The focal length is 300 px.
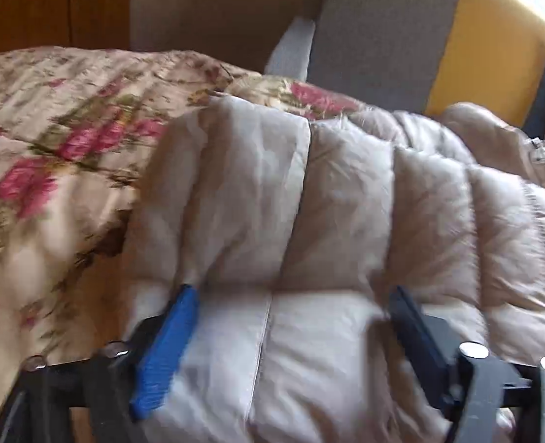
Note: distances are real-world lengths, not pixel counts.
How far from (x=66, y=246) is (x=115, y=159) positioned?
0.076m

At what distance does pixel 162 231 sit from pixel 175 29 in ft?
4.225

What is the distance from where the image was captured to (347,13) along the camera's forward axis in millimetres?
693

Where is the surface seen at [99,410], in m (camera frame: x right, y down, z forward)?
(-0.037, 0.040, 0.047)

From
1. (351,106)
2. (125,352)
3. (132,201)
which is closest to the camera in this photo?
(125,352)

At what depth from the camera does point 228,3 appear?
935 mm

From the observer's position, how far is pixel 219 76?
11.48 inches

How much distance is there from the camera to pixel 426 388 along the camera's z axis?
2.60 inches

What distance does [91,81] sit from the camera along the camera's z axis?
258 mm

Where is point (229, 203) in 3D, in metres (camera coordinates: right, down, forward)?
(-0.015, -0.006, 0.104)

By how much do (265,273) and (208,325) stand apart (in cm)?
2.8

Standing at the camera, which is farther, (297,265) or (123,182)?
(123,182)

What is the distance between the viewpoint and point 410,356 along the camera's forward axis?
8.1 cm

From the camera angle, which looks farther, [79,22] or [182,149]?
[79,22]

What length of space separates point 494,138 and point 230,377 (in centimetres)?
30.6

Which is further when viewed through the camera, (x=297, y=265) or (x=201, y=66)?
(x=201, y=66)

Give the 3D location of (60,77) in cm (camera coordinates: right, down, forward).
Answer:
(-25.2, -16.3, 26.0)

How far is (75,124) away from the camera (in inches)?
8.35

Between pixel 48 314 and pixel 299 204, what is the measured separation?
137 mm

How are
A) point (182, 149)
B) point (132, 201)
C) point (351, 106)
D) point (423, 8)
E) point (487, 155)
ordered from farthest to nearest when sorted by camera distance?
point (423, 8) → point (351, 106) → point (487, 155) → point (132, 201) → point (182, 149)

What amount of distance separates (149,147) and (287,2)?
1.023 meters

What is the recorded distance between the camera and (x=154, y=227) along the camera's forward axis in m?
0.100

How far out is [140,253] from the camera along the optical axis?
0.323 ft
